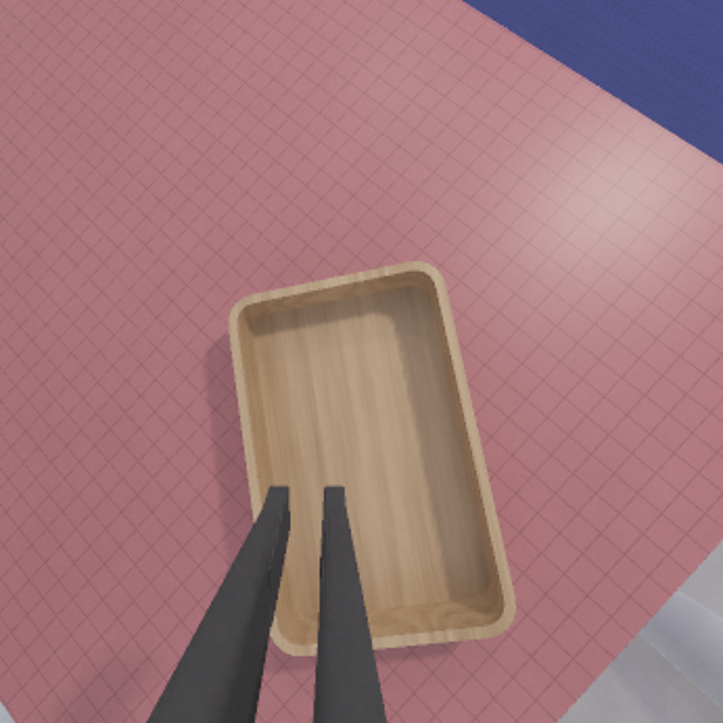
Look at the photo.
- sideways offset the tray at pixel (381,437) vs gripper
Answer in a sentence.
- It's 4.4 cm to the right.
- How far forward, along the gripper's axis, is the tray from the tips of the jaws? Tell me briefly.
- Estimated 17.9 cm.
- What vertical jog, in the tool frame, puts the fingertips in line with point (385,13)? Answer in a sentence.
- Nudge it 30.8 cm up.
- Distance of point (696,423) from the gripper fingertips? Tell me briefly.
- roughly 30.5 cm
